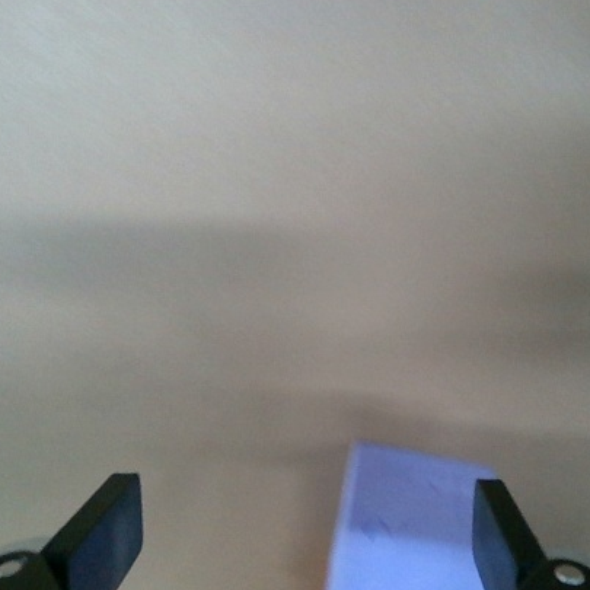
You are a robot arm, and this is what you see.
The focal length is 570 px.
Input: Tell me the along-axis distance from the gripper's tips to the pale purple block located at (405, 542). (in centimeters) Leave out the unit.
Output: 3.0
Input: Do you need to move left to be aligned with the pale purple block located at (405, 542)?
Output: No
